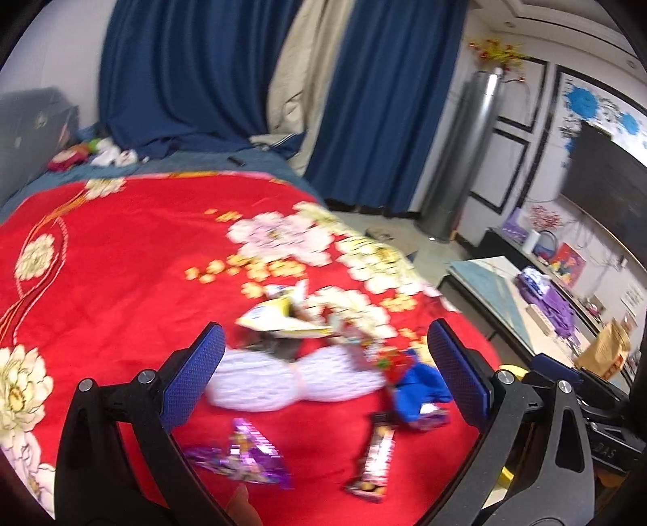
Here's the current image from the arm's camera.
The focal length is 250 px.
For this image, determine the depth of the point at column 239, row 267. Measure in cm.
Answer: 31.3 cm
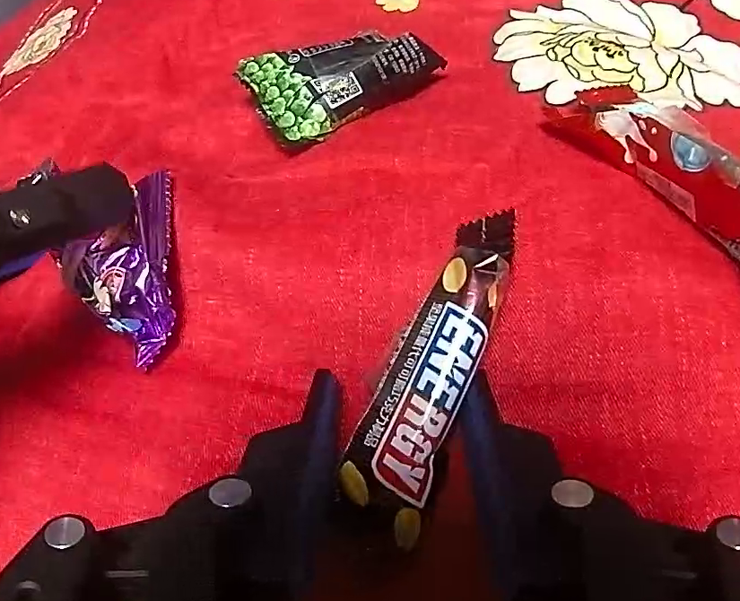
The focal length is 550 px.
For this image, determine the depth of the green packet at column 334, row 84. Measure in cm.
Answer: 18.0 cm
